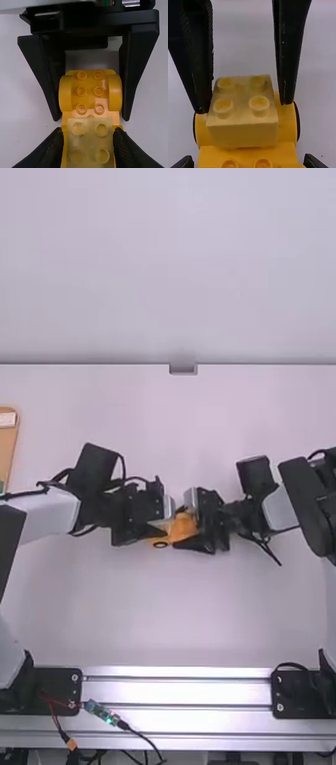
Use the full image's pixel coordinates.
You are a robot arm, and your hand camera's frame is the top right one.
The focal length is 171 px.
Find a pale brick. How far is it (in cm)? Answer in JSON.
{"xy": [242, 130], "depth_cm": 7.9}
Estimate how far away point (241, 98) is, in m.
0.09
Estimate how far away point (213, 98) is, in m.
0.09
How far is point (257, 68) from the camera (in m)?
0.17
